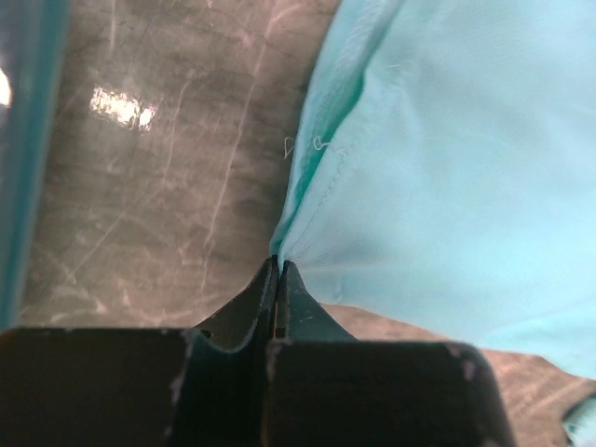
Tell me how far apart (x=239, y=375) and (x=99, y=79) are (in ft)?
0.377

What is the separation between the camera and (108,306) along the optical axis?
165 mm

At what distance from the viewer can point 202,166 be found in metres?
0.142

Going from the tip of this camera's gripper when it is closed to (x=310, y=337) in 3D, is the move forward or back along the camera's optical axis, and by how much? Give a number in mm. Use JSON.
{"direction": "back", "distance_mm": 75}

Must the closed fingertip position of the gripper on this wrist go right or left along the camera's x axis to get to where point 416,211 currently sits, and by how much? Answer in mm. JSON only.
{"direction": "right", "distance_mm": 62}

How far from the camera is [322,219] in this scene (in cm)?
15.9

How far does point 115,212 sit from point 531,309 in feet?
0.776

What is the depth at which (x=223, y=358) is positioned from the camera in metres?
0.042

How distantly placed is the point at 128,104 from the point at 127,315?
0.318 feet

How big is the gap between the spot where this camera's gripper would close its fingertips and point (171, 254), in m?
0.049

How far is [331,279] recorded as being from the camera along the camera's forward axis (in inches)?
6.99

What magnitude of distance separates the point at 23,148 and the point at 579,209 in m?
0.252

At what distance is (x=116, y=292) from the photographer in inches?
6.38

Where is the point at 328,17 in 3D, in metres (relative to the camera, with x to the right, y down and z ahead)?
(0.011, -0.072, 0.125)

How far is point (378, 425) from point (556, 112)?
181 mm

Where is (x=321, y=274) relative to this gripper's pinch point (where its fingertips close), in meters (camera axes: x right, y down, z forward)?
(0.018, 0.005, 0.024)

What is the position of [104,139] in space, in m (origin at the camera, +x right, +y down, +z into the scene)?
(-0.069, -0.031, 0.129)

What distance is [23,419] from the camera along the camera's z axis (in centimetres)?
2.9

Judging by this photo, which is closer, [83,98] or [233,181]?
[83,98]

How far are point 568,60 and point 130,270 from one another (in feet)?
0.669

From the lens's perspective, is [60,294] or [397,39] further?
[60,294]

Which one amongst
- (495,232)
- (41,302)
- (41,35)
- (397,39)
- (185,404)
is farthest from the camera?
(495,232)

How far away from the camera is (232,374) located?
0.153ft

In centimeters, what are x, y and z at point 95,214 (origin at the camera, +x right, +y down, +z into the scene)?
(-7.9, -0.4, 14.2)

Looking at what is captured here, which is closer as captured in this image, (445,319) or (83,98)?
(83,98)

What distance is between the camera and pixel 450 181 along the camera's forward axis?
166mm

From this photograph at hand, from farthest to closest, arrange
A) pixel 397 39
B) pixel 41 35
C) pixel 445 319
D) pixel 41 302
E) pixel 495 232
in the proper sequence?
pixel 445 319 > pixel 495 232 > pixel 41 302 > pixel 397 39 > pixel 41 35
